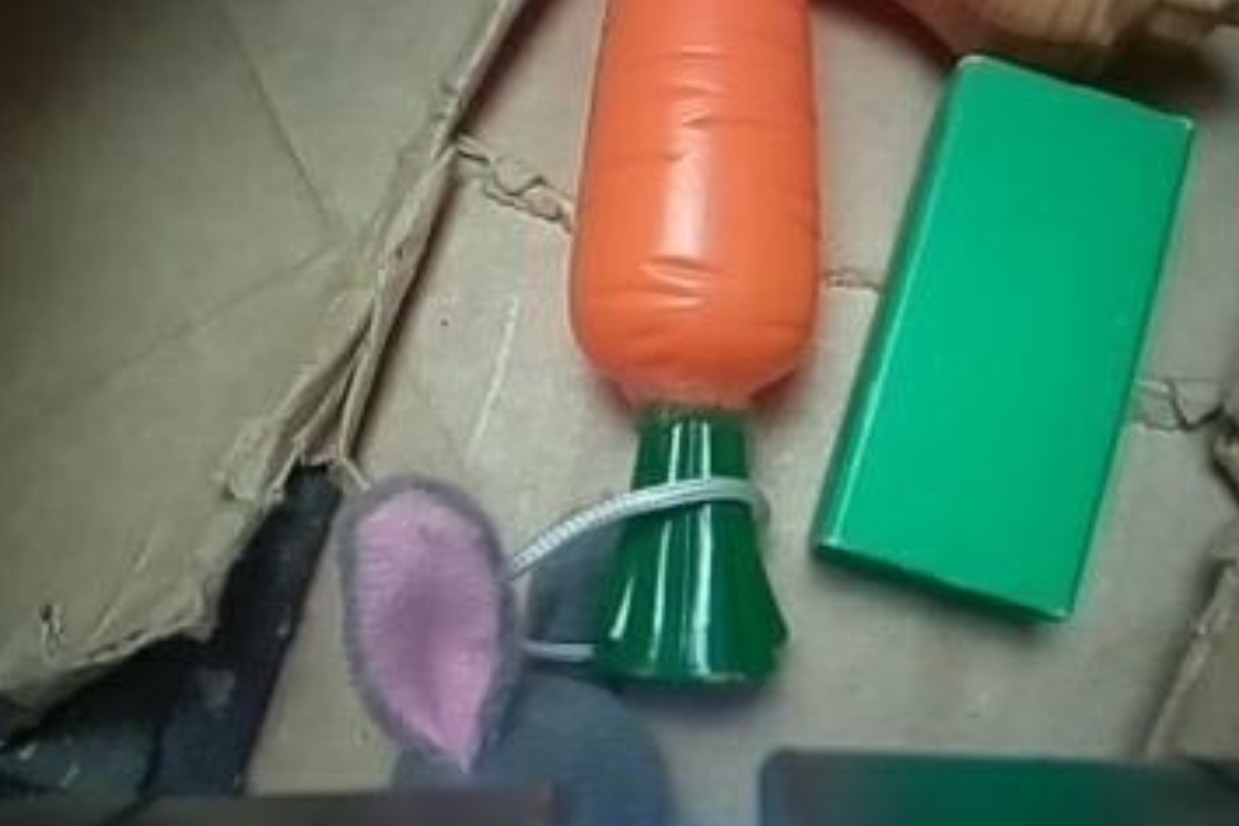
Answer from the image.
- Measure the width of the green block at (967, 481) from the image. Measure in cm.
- Around 3.0 cm, I'd say.
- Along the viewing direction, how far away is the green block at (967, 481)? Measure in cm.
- It's roughly 13.1 cm from the lens.
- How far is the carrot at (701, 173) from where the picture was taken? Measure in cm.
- 12.9 cm or so.
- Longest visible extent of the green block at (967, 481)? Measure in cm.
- 6.2 cm.
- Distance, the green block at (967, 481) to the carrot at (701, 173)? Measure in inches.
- Straight line: 1.8 in.
